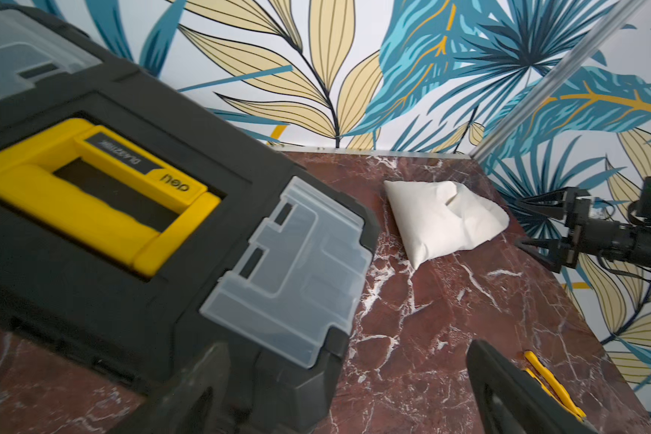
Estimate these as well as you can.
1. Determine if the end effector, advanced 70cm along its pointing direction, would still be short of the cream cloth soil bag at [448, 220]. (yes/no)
no
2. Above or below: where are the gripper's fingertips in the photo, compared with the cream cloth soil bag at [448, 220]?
below
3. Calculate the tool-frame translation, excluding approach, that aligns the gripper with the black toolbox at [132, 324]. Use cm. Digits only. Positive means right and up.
[-12.3, -3.2]
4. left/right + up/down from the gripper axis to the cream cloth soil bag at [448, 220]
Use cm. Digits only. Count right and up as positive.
[18.4, -13.5]
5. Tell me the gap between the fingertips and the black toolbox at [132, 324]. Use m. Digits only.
0.132
